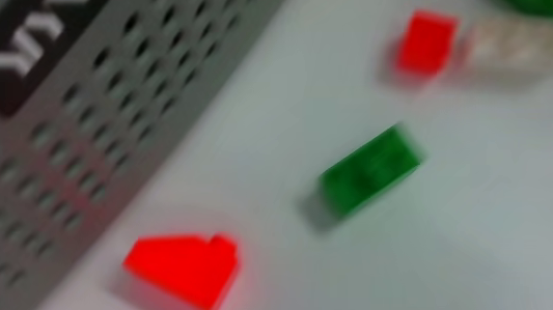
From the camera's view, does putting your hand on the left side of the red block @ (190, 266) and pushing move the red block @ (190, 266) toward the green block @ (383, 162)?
yes
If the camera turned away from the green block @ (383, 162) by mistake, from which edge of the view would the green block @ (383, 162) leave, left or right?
right
